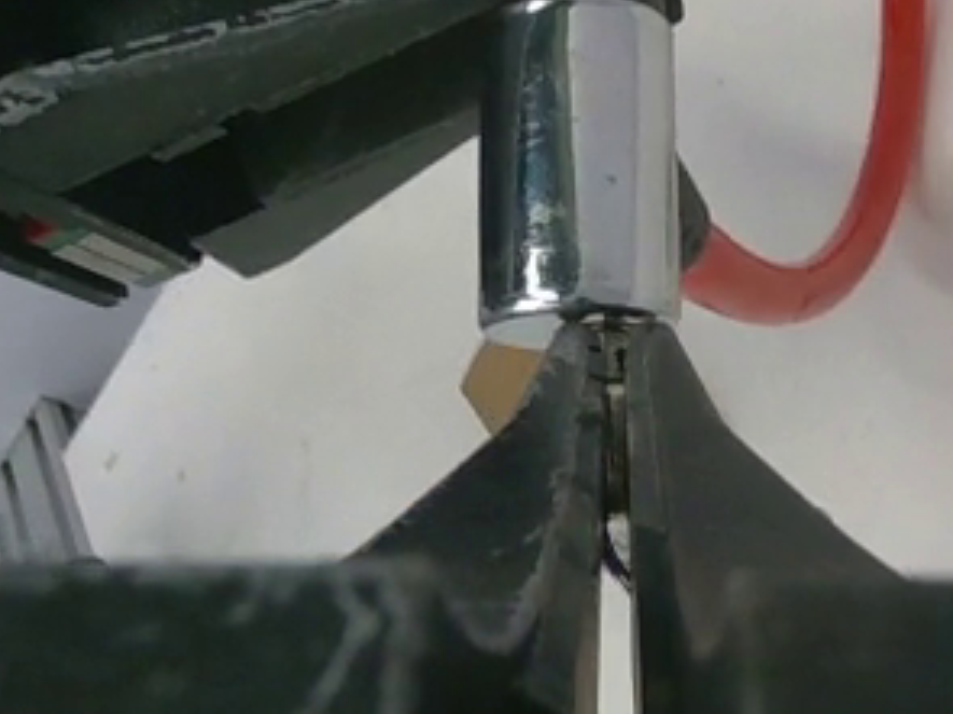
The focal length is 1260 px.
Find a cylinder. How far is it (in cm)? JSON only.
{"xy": [579, 79], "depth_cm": 15.3}
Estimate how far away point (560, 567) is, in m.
0.078
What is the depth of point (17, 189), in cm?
15.0
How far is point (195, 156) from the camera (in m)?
0.181
